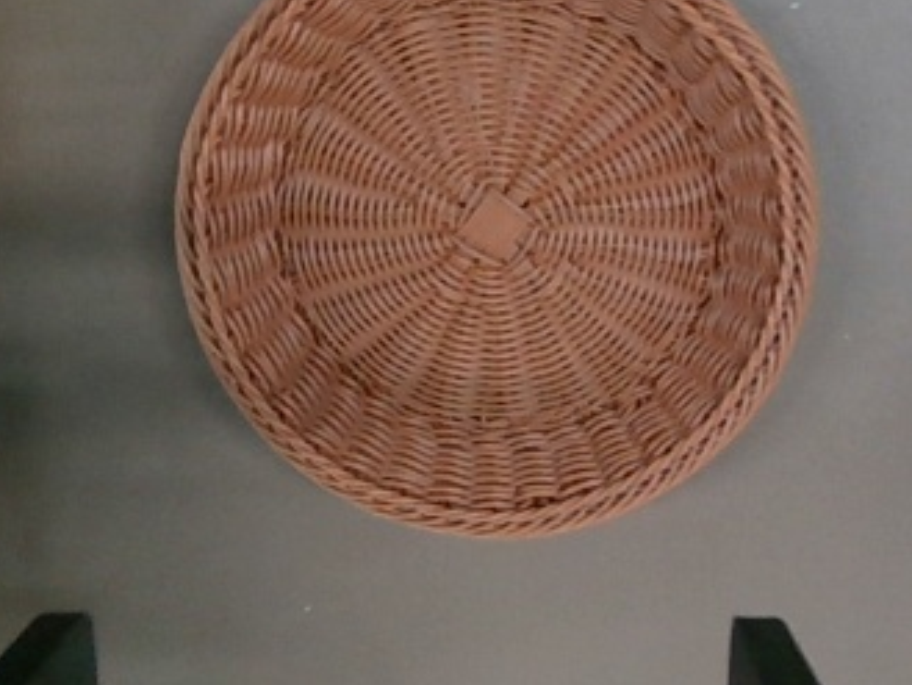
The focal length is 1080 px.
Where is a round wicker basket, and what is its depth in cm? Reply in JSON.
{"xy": [497, 206], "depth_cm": 53.1}
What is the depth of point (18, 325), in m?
0.570
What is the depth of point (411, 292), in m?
0.543
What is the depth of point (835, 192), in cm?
53.3
